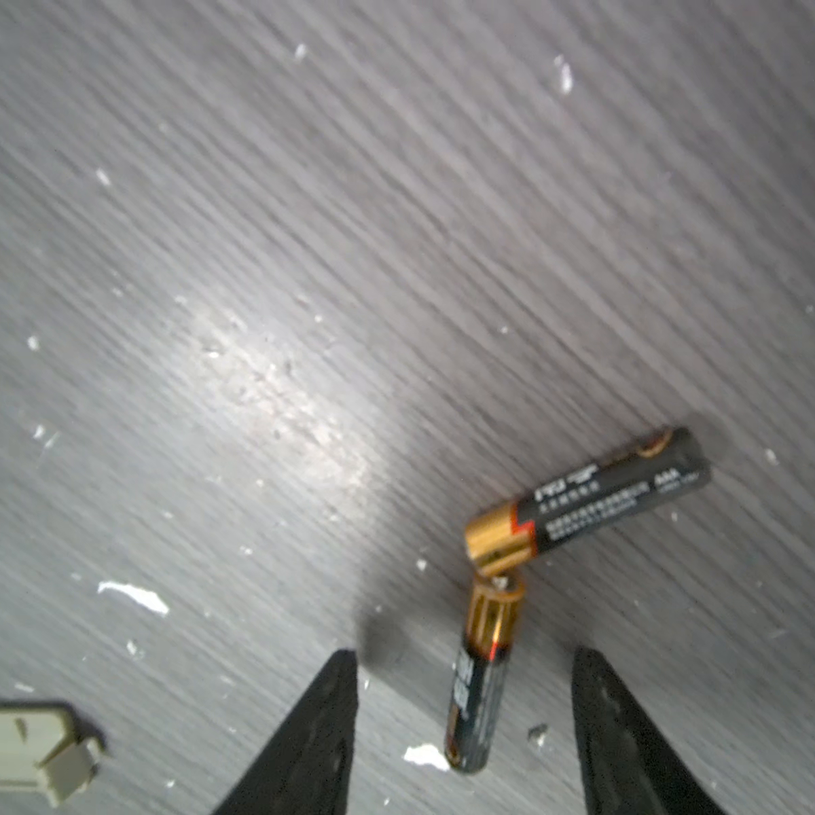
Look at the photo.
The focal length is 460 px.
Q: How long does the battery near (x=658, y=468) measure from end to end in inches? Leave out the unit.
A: 1.7
